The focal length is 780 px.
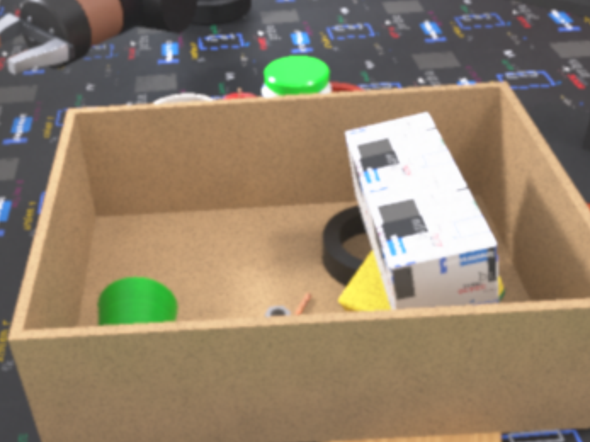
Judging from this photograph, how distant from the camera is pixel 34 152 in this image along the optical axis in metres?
0.889

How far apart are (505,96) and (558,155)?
0.524 ft

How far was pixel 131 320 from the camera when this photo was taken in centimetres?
57.0

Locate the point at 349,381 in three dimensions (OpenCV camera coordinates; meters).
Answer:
(0.036, 0.108, 0.523)

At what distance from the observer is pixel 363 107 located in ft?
2.416

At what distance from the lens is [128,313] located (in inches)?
22.62

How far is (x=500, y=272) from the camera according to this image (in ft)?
2.326

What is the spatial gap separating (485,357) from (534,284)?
0.558 ft

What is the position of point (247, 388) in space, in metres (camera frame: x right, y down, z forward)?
(-0.032, 0.113, 0.518)

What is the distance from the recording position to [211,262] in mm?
719

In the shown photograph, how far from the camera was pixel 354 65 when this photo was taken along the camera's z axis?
3.468 ft

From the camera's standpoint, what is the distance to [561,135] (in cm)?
88.5

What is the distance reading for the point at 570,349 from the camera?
523 mm

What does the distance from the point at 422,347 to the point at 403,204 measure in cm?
11.6

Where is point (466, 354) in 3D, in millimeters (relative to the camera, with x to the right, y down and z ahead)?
(111, 88, 517)
